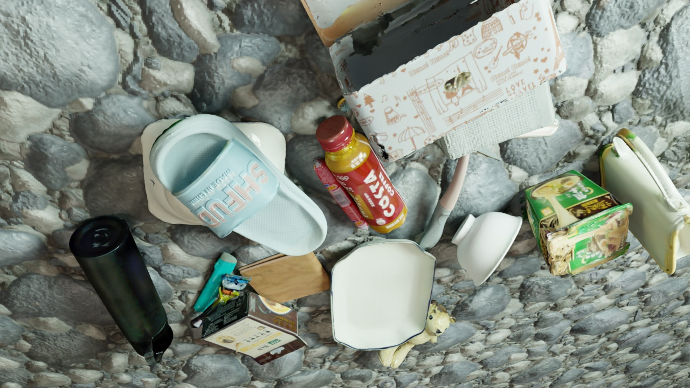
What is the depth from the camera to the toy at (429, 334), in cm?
88.7
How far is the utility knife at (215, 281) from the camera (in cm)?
73.2
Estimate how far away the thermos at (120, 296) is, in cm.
66.5
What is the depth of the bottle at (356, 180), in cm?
60.6
